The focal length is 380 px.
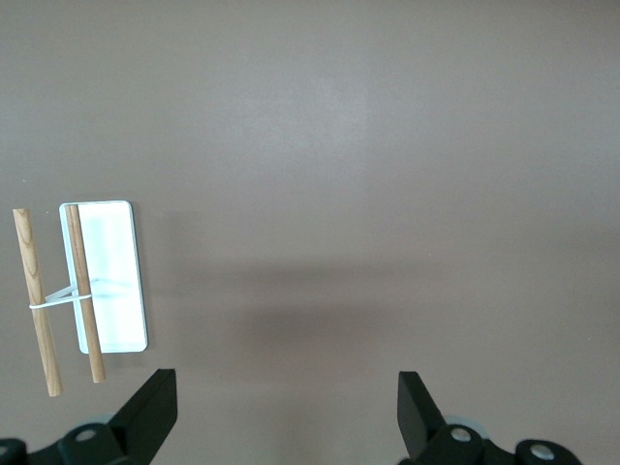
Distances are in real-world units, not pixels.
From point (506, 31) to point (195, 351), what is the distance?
0.661 m

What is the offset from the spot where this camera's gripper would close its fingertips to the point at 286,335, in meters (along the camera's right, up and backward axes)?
(-0.032, -0.093, -0.426)

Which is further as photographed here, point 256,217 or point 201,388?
point 201,388

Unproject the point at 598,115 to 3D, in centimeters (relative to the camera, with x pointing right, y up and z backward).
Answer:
(41.2, 17.5, -53.7)

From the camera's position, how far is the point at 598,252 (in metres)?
0.567

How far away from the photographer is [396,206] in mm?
559

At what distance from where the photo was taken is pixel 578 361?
0.594 meters

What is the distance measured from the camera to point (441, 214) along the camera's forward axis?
1.838 ft

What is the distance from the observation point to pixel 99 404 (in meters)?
0.611

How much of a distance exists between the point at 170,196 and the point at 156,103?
135mm

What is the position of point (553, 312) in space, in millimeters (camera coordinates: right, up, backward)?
(376, -118, -582)

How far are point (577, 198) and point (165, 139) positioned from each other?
2.025 feet

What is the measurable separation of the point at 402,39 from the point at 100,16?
1.395ft

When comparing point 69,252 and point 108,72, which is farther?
point 69,252

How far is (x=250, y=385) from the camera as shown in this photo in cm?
60.3

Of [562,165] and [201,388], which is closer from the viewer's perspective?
[562,165]

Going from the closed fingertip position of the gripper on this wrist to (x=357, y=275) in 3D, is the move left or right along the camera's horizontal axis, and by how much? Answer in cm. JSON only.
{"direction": "right", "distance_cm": 7.9}

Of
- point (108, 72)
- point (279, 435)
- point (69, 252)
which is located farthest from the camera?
point (279, 435)

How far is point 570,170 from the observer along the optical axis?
54.9 centimetres

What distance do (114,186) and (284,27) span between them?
33.8cm

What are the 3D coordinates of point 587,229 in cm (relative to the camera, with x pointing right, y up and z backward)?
(41.5, 1.2, -56.2)

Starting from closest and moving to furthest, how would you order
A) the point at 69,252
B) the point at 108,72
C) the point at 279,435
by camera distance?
1. the point at 108,72
2. the point at 69,252
3. the point at 279,435

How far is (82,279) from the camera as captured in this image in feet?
1.564

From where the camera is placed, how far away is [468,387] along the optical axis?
1.974 ft

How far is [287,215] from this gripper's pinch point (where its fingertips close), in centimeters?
41.0

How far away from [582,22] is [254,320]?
63.7 cm

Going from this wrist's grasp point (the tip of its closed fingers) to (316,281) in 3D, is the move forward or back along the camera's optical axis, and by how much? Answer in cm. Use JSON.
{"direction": "forward", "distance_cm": 41.3}
